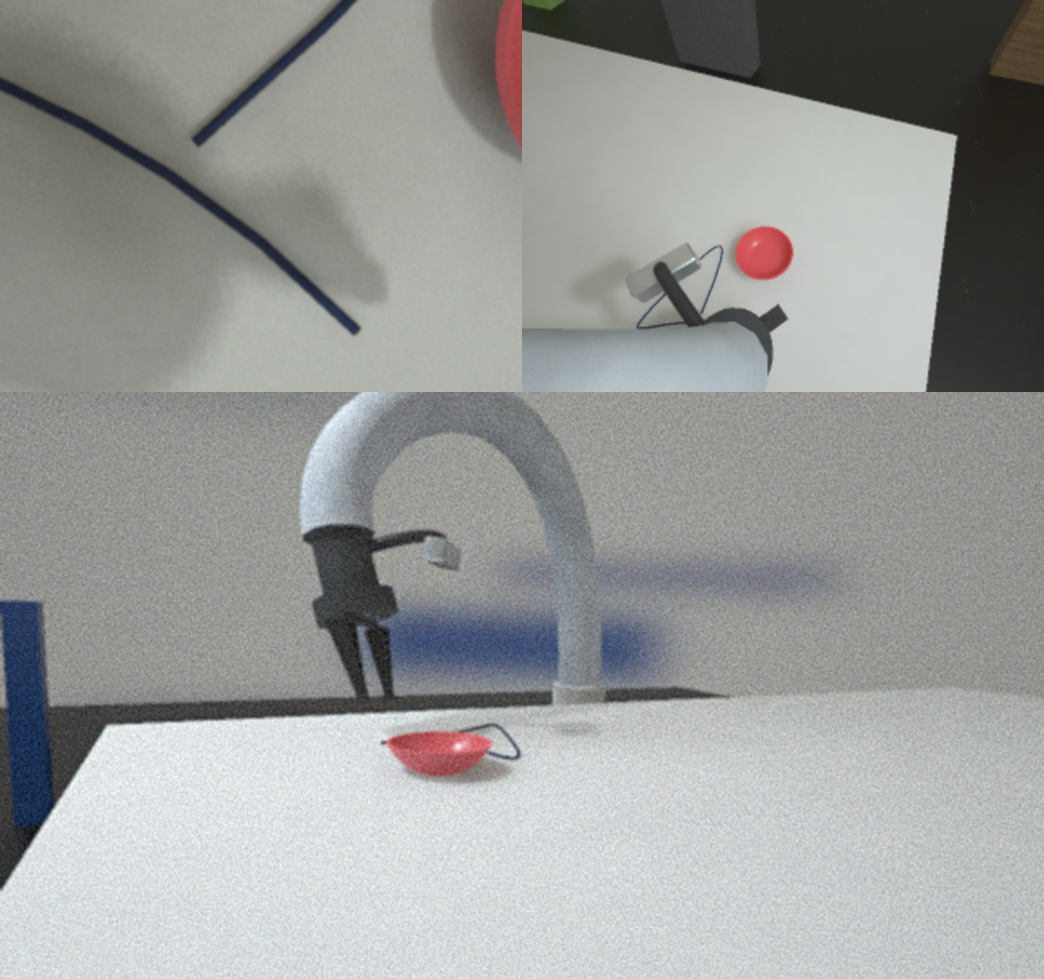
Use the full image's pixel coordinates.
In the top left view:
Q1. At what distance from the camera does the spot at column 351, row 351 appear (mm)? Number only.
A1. 185

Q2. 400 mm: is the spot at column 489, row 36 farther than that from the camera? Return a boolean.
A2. false

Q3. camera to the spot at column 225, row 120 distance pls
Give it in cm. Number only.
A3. 17.7

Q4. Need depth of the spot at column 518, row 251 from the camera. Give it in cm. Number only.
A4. 18.9

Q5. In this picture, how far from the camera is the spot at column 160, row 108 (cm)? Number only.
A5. 17.9

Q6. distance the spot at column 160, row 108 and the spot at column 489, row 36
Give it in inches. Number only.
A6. 4.0

